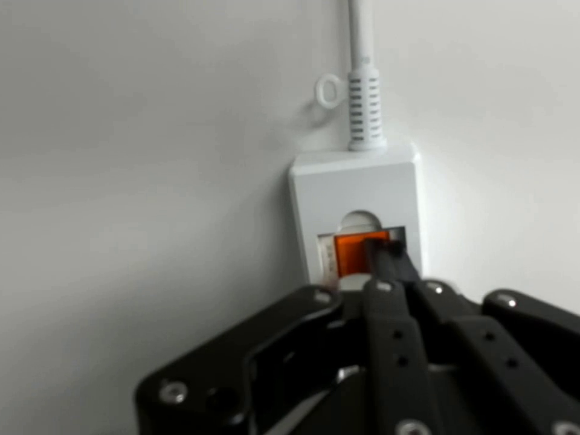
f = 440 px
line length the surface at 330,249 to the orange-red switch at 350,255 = 0.3 inches
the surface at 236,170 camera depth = 8.1 inches
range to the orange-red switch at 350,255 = 6.9 inches
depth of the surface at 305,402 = 4.5 inches
